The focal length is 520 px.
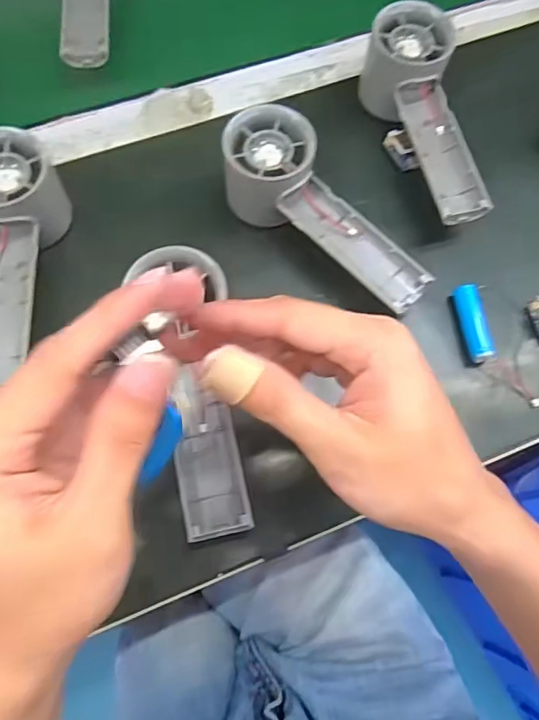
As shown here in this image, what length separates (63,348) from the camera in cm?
16.0

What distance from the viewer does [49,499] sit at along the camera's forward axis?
16.9 centimetres

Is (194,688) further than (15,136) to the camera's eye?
Yes

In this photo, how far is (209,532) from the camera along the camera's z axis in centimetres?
27.8

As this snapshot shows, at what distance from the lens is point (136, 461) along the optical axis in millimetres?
172

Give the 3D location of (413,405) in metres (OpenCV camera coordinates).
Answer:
(0.053, 0.017, 0.194)

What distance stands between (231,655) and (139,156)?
15.81 inches

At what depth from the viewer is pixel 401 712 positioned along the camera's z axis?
0.385 metres

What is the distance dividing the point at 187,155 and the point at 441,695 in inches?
18.36

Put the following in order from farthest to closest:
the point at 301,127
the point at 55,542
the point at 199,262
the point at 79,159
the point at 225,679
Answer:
the point at 225,679 > the point at 79,159 > the point at 301,127 > the point at 199,262 > the point at 55,542

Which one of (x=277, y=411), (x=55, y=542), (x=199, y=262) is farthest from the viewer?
(x=199, y=262)

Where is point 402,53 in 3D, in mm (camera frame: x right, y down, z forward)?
(91, -211, 360)

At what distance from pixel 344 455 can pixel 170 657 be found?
12.51 inches

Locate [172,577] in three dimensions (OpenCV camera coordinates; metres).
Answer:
(-0.055, 0.123, 0.294)

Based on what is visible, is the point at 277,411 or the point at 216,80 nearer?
the point at 277,411

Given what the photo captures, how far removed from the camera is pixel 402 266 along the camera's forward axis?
334 mm

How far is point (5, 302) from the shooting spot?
318mm

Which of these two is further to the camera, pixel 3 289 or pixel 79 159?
pixel 79 159

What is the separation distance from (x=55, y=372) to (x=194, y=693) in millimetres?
351

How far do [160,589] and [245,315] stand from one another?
7.01 inches

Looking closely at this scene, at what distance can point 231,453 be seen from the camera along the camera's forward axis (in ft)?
0.948

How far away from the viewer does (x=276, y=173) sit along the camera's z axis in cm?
32.9

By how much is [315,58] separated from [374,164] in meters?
0.111
